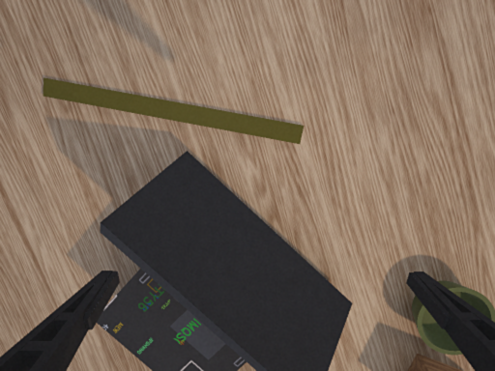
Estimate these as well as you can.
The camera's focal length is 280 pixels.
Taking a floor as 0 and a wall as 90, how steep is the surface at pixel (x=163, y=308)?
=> Approximately 0 degrees.
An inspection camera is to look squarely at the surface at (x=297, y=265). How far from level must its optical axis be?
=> Approximately 44 degrees.
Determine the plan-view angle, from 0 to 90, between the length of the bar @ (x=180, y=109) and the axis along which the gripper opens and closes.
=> Approximately 10 degrees.
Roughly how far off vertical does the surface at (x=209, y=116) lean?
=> Approximately 90 degrees.
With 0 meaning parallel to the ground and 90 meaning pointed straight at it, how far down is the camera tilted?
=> Approximately 79 degrees.
